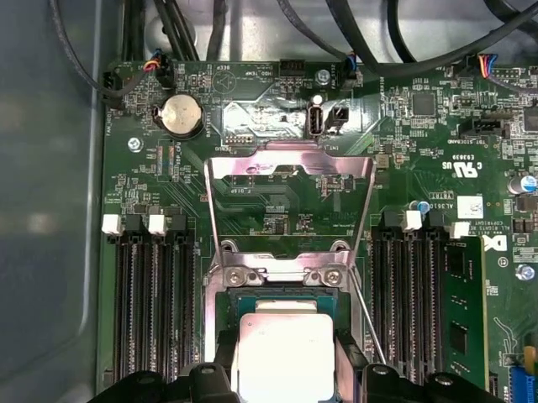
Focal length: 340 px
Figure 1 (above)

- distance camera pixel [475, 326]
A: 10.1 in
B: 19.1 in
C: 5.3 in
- C
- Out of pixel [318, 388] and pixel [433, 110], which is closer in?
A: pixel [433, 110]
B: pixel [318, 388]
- B
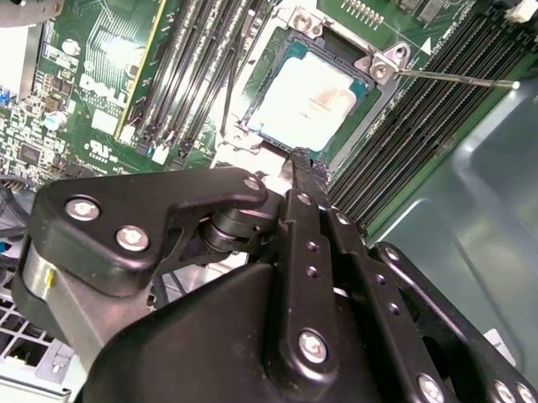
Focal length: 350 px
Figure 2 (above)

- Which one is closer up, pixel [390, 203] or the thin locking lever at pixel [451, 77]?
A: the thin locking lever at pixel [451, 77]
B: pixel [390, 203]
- A
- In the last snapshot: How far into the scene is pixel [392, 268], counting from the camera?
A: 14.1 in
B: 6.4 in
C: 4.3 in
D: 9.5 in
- C
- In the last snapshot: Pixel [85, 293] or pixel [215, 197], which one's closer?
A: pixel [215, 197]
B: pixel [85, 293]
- B
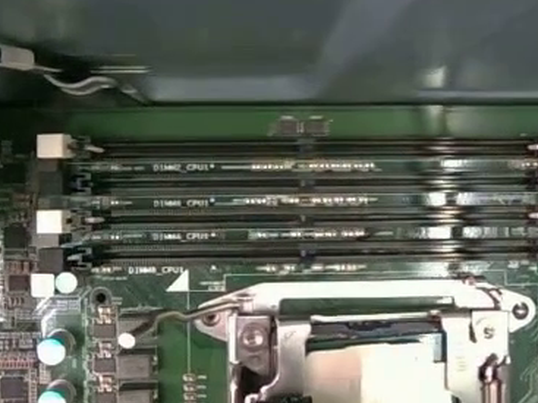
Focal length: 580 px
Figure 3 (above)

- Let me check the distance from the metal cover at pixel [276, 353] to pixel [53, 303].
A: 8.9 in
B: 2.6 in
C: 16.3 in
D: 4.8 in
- B
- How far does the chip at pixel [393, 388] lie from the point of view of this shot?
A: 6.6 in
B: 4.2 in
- A
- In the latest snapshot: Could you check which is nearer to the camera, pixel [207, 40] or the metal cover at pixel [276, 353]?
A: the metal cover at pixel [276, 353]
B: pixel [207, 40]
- B
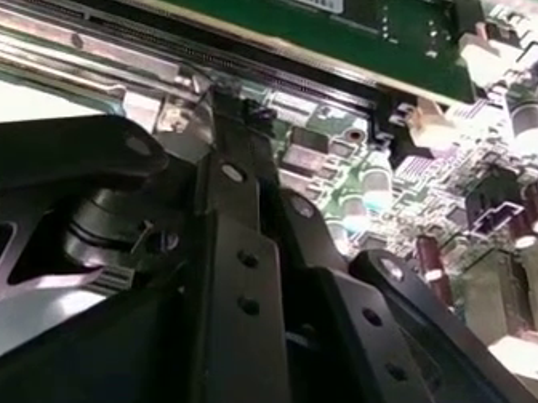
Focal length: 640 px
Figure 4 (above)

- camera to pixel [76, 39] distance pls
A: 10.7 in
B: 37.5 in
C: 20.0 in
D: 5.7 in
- D
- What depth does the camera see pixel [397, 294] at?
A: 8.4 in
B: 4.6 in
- B
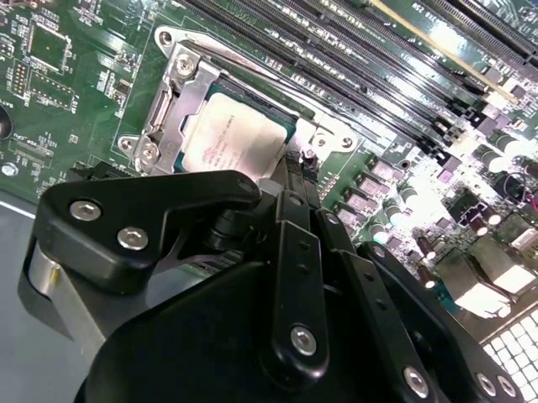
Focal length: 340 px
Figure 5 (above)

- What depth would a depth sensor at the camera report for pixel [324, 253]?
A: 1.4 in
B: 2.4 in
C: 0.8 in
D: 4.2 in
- D
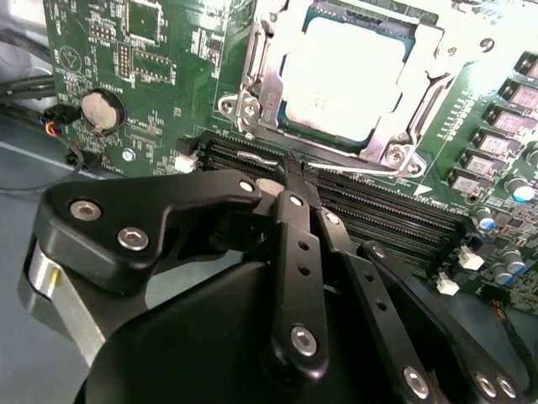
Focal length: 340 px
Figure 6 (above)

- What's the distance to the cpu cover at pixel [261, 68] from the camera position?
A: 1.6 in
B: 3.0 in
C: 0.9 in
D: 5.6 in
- D
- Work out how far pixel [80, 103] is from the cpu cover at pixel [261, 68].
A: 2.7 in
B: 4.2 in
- B
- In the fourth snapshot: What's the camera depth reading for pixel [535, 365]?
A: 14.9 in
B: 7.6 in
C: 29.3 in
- B
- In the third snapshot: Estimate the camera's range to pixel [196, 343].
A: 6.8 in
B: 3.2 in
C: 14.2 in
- A
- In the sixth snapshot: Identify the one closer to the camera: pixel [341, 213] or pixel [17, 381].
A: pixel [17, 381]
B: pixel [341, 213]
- A
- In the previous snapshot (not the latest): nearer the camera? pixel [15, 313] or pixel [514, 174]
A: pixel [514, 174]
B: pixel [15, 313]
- A
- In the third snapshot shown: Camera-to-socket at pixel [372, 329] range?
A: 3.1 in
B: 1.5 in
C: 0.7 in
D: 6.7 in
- D
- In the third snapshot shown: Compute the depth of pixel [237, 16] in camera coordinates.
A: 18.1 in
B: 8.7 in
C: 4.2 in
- C
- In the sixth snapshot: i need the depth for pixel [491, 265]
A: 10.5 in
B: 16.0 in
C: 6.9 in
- C
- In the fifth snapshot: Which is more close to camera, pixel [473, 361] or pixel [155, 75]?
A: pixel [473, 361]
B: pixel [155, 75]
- A
